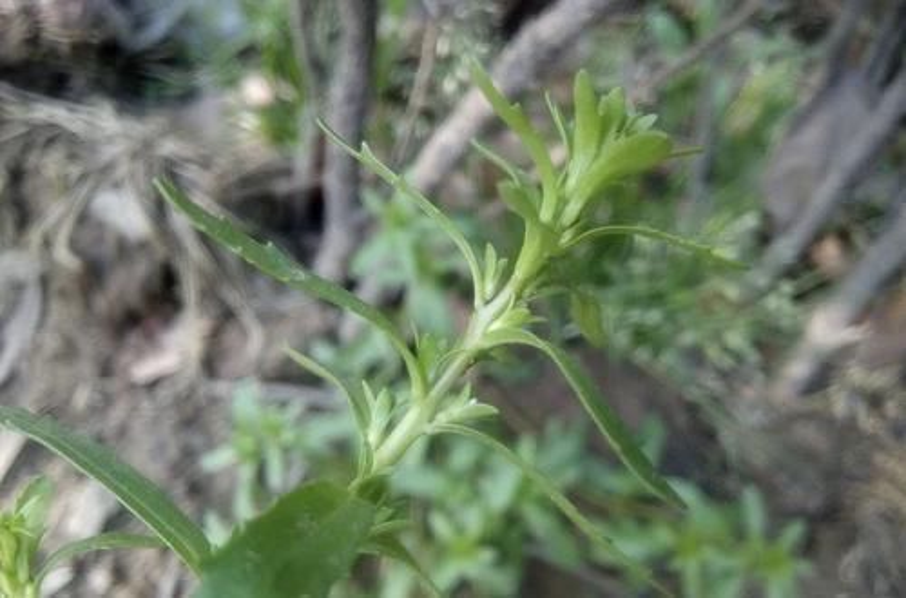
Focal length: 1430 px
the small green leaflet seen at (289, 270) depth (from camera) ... 0.171 m
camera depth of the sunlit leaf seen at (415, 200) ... 0.176 m
